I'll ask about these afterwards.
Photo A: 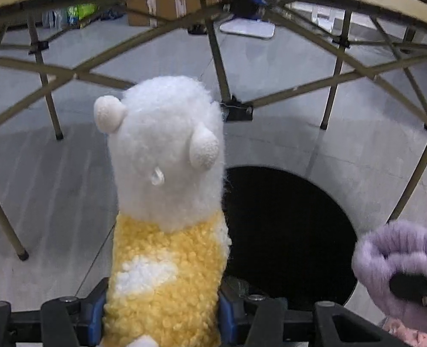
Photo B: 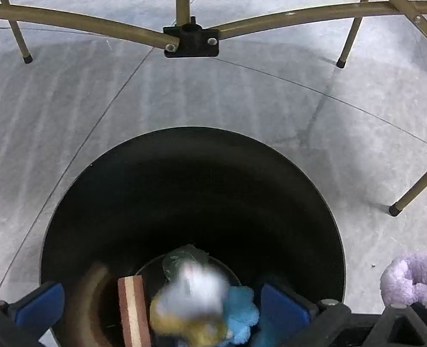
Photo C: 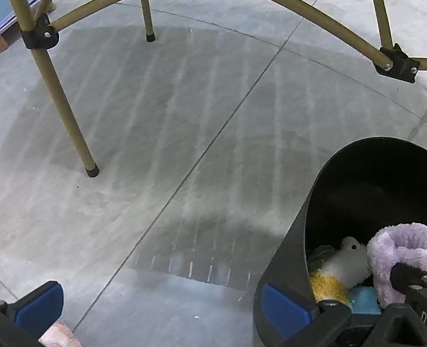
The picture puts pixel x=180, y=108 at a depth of 668 millimeters.
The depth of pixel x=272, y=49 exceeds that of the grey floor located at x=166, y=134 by 166 millimeters.
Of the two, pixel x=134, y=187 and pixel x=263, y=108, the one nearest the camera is pixel x=134, y=187.
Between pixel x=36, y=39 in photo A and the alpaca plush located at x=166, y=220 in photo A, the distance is 783 millimeters.
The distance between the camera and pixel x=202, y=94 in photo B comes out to 686 millimeters.
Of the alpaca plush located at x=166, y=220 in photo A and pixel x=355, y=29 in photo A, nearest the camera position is the alpaca plush located at x=166, y=220 in photo A.
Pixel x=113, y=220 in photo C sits 528 millimeters from the camera.
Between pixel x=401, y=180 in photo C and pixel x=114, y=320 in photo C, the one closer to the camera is pixel x=401, y=180 in photo C.
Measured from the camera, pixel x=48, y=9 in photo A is 254 millimeters away.
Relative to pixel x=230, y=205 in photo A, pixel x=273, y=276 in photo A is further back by 80 millimeters.
